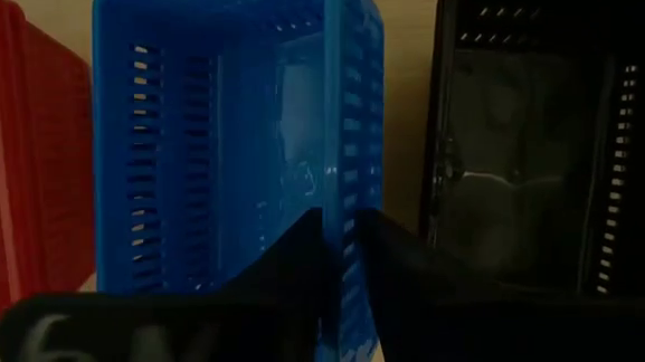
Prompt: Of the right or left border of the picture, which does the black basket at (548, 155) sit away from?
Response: Left

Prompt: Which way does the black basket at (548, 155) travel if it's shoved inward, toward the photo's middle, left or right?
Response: Left

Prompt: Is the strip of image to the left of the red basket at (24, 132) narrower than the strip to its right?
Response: Yes

